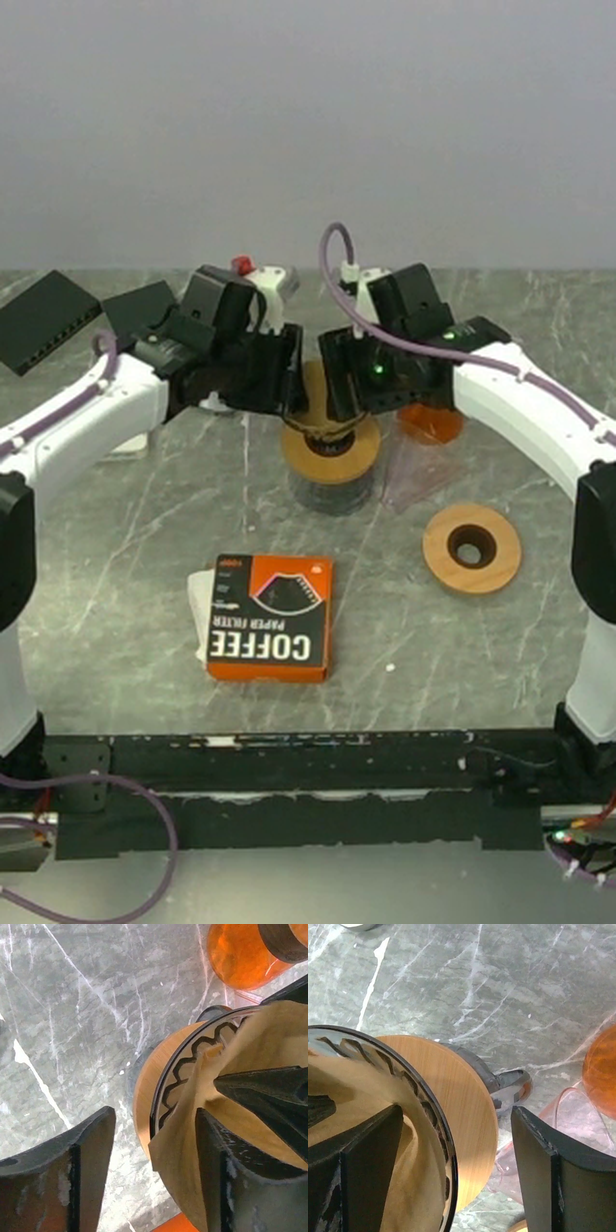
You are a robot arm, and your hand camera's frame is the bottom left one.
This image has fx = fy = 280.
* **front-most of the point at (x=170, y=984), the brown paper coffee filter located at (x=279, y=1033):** the brown paper coffee filter located at (x=279, y=1033)
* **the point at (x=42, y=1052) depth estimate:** 25.5 cm
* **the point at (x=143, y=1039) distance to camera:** 28.0 cm
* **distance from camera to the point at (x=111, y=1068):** 27.4 cm
